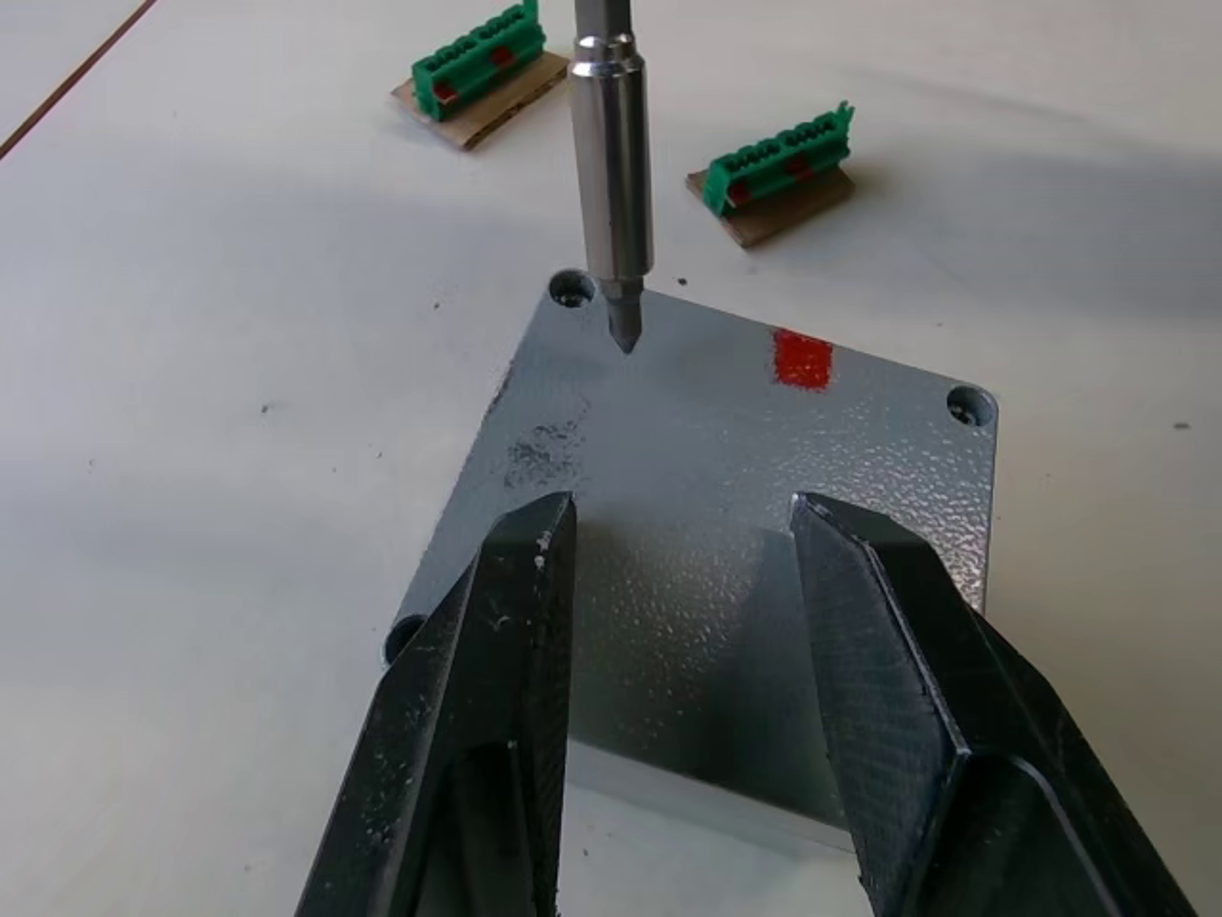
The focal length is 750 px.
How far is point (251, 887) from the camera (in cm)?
12.8
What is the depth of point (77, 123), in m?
0.209
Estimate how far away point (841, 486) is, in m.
0.110
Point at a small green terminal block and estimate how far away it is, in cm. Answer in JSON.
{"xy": [804, 151], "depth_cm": 20.5}
